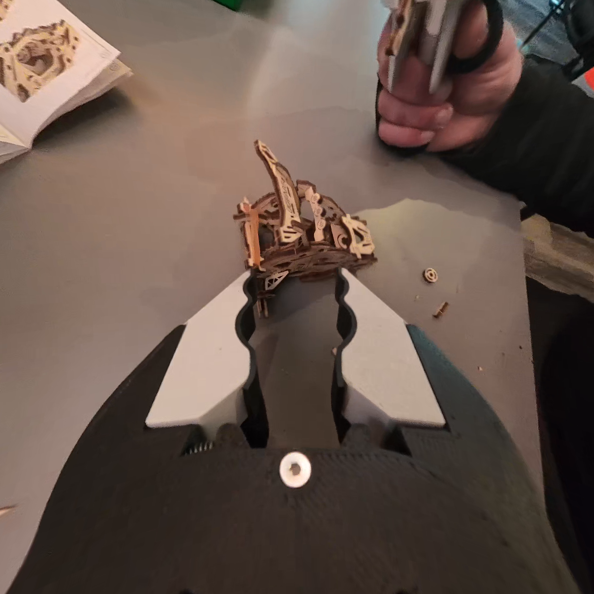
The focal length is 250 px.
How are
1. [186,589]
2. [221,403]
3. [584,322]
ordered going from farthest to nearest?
[584,322] → [221,403] → [186,589]

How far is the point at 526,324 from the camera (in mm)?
235

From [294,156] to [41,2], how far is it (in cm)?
19.5

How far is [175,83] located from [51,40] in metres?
0.075

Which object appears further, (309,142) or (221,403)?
(309,142)

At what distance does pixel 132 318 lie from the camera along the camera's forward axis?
0.151m

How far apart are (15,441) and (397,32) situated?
0.260 m

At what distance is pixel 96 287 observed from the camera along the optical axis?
0.150 meters

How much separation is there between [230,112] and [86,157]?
116mm

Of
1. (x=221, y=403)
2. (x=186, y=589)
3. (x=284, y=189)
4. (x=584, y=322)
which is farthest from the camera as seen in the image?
(x=584, y=322)

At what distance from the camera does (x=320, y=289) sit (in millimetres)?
190

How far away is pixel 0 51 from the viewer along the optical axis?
0.527ft

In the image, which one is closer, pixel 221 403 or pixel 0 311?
pixel 221 403

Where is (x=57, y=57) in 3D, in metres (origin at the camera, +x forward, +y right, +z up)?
(0.165, -0.158, 0.158)

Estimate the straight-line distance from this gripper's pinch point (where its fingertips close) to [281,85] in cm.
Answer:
20.8

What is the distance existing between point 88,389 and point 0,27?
0.242 m

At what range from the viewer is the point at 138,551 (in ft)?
0.130

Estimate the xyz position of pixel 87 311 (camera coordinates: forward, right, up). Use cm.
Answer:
(14.6, -12.2, -0.8)

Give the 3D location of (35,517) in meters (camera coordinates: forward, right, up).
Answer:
(0.117, -0.123, -0.103)

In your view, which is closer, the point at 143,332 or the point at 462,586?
the point at 462,586

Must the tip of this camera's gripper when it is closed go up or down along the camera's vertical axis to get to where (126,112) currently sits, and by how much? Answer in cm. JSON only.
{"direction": "up", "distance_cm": 12.3}

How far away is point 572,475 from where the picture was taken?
19.6cm

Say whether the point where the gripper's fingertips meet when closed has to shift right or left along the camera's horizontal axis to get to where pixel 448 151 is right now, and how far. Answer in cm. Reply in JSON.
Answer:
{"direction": "right", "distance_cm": 15.7}

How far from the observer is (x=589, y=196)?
25.8cm

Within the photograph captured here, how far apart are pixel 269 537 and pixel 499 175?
1.148 feet

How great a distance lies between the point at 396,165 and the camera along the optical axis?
0.822 feet

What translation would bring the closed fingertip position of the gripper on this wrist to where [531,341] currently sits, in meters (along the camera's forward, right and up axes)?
(0.079, 0.217, -0.057)
